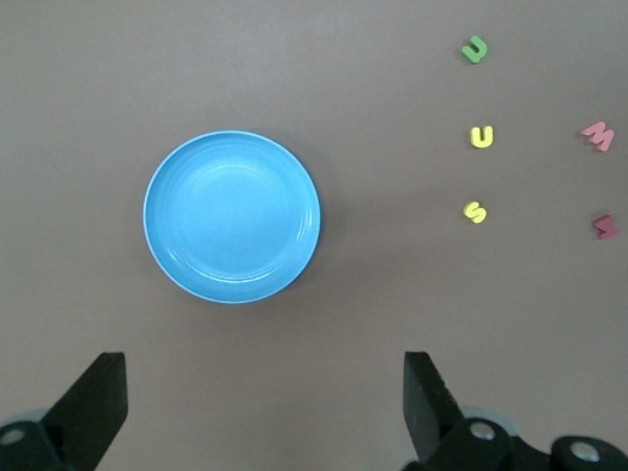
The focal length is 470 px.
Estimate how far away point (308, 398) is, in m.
0.58
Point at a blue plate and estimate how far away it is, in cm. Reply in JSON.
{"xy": [233, 217], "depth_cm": 54.5}
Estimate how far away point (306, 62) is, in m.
0.53
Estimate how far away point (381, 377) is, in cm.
58.3
